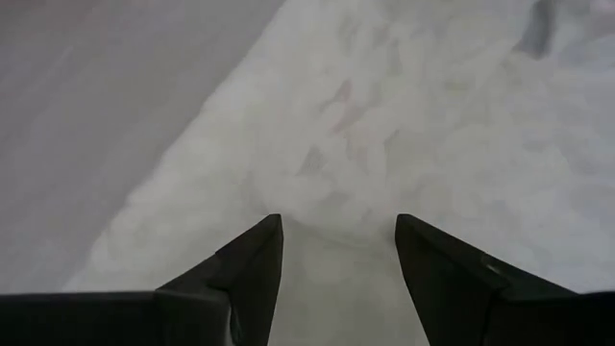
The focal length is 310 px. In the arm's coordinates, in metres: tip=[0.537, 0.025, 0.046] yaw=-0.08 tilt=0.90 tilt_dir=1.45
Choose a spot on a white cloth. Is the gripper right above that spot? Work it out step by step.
White cloth: pixel (337, 183)
Spot straight below the gripper: (332, 250)
Error right in the picture ~ 0.004 m
Error up in the picture ~ 0.029 m
Picture right, in the arm's axes = (cos(yaw), sin(yaw)) = (cos(-0.08), sin(-0.08)) = (0.997, -0.080)
Picture up, in the arm's axes = (-sin(yaw), cos(yaw)) = (0.080, 0.997)
Move = error right * picture right + error up * picture up = 0.004 * (0.997, -0.080) + 0.029 * (0.080, 0.997) = (0.006, 0.029) m
Goal = tip + move = (0.537, 0.025) + (0.006, 0.029) = (0.543, 0.054) m
Distance to move = sqrt(0.006**2 + 0.029**2) = 0.030 m
Lined up (within 0.02 m)? 0.030 >= 0.02, so no
